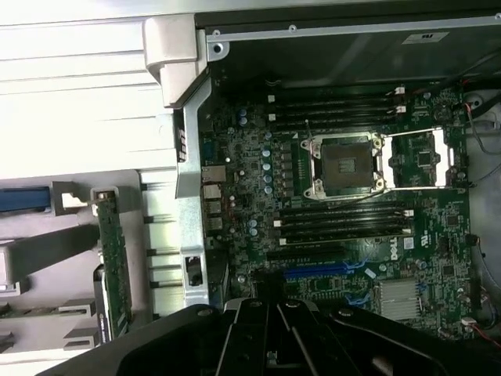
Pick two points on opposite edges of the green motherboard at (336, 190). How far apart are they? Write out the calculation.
Actual size ≈ 24.3 cm
Edges: (333, 88), (340, 299)
Apparent size = √((340 - 333)² + (299 - 88)²) = 211 px
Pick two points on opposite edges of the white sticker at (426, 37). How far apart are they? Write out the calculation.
Actual size ≈ 3.1 cm
Edges: (405, 39), (445, 36)
Apparent size = √((445 - 405)² + (39 - 36)²) = 40 px
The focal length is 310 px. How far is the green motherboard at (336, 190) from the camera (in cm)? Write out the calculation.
Depth = focal length × actual size / apparent size = 310 × 24.3 / 211 = 35.7 cm
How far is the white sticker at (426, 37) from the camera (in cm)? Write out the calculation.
Depth = focal length × actual size / apparent size = 310 × 3.1 / 40 = 24.0 cm
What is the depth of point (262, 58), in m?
0.25
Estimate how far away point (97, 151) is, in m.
0.37
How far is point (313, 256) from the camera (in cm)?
35.6
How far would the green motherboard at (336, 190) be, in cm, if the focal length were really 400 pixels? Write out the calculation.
Depth = focal length × actual size / apparent size = 400 × 24.3 / 211 = 46.1 cm
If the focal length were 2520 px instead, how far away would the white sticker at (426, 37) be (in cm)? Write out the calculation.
Depth = focal length × actual size / apparent size = 2520 × 3.1 / 40 = 195.3 cm
